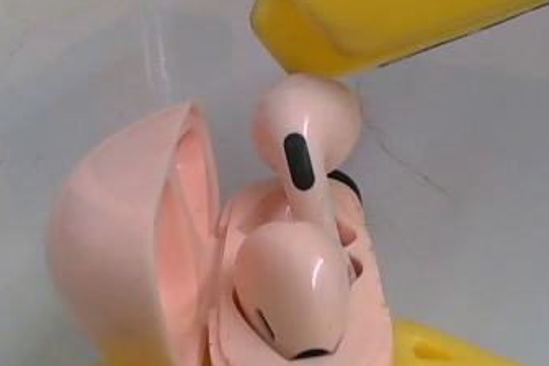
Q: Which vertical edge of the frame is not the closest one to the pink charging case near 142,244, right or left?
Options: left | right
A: right
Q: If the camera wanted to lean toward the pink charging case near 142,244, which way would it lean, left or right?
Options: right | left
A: left
